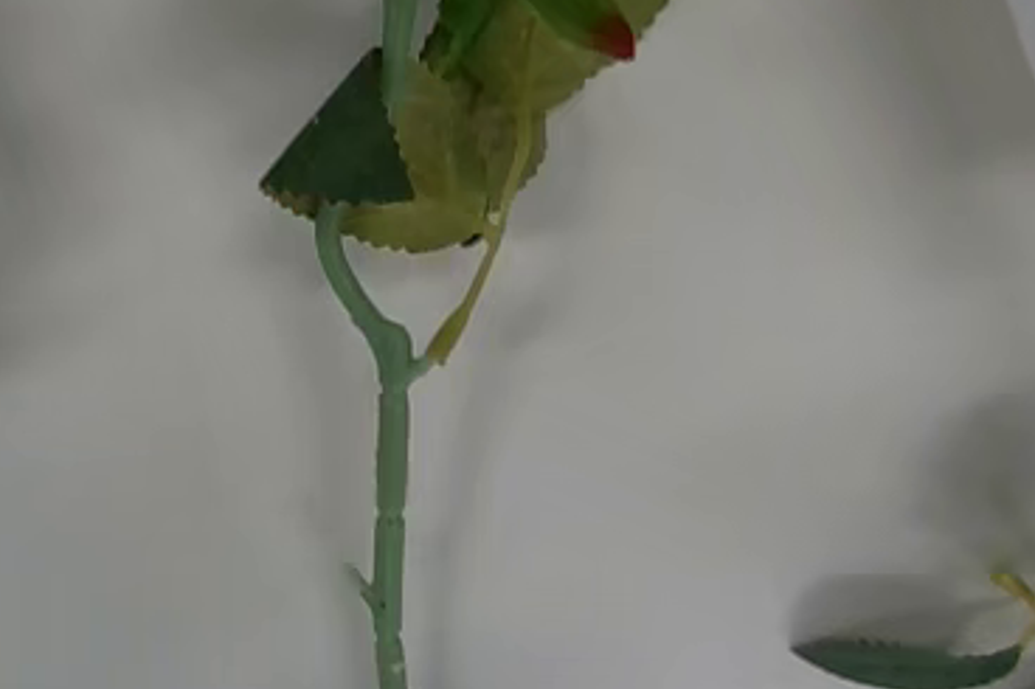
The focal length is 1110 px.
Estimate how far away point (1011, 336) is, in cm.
21.3
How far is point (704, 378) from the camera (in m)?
0.22
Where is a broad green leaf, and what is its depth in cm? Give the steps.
Location: (859, 659)
Opposite edges: (807, 661), (1007, 673)
Size in pixels = sqrt((1007 - 807)**2 + (673 - 661)**2) = 200 px
True size ~ 4.1 cm
Depth = focal length * true size / size in pixels = 1110 * 4.1 / 200 = 22.8 cm
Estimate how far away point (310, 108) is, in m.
0.20
